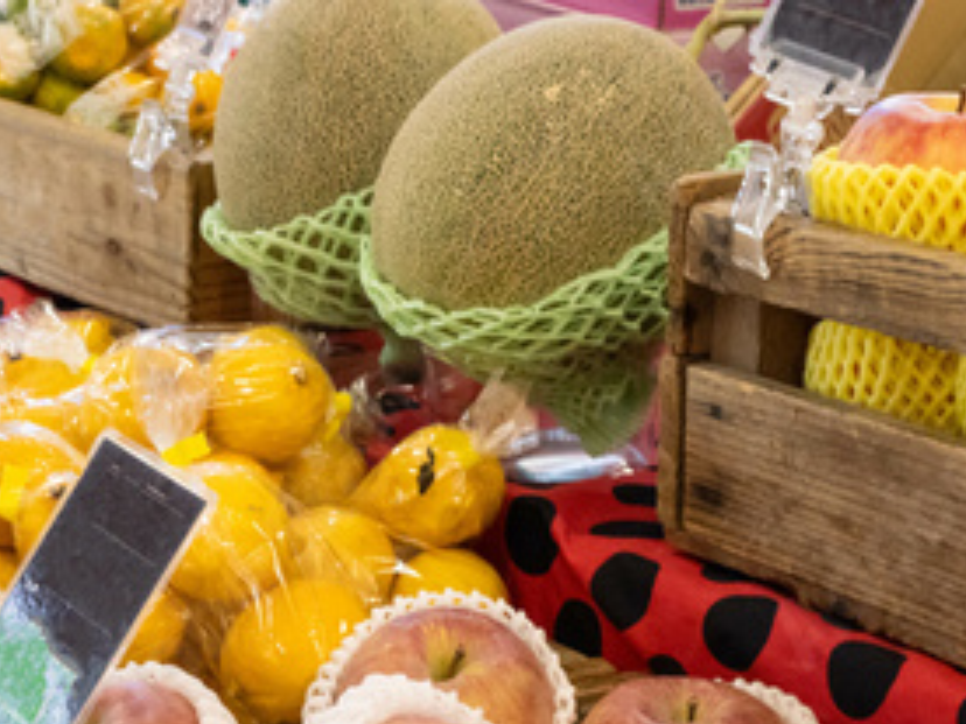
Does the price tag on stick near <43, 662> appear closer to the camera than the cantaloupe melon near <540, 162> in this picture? yes
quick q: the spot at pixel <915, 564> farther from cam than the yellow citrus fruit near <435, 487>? no
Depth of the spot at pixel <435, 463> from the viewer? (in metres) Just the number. 1.359
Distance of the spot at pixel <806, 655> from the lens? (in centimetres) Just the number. 121.4
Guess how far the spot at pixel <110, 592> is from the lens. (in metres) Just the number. 1.050
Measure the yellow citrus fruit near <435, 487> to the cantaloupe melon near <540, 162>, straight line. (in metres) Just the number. 0.151
